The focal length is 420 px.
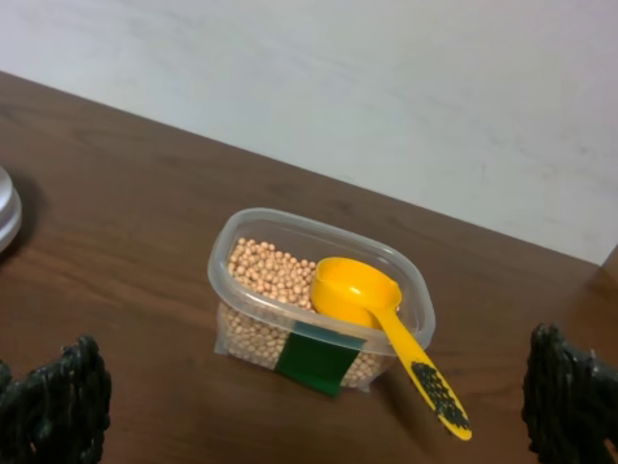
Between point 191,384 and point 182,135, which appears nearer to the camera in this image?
point 191,384

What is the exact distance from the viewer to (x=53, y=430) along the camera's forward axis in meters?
0.079

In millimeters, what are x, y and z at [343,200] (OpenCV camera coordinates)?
(47, -43, 570)

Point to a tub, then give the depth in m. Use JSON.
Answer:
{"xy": [312, 358], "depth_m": 0.278}

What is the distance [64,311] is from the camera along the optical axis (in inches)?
11.26

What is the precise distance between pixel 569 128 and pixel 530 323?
0.300 meters

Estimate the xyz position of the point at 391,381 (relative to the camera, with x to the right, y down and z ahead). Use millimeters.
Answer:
(64, 115, 324)

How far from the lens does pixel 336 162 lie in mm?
610

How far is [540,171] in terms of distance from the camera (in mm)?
616

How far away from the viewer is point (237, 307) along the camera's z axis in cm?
25.0

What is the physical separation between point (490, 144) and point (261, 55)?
0.341 m

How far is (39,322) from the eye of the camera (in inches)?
10.77

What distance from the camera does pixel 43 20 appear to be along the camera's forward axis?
519 mm

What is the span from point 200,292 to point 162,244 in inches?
2.66

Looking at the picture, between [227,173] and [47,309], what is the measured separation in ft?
0.936

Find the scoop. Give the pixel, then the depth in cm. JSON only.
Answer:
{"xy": [384, 322], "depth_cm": 26.4}

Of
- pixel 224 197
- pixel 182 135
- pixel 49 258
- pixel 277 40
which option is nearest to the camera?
pixel 49 258

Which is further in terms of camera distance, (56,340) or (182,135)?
(182,135)

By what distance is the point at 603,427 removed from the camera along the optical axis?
67 millimetres
